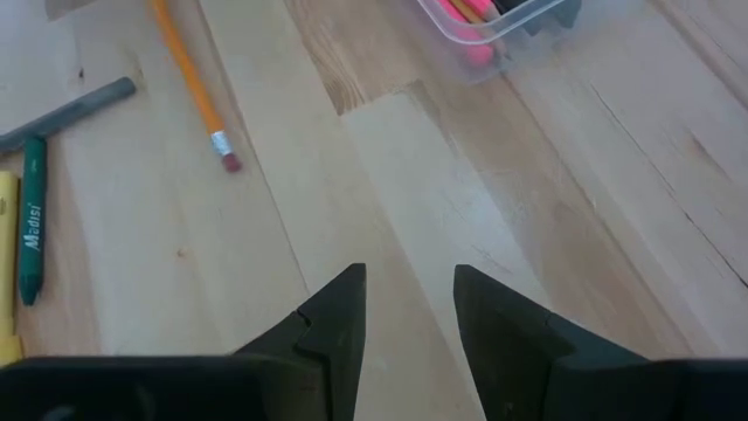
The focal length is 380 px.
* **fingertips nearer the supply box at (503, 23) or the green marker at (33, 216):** supply box
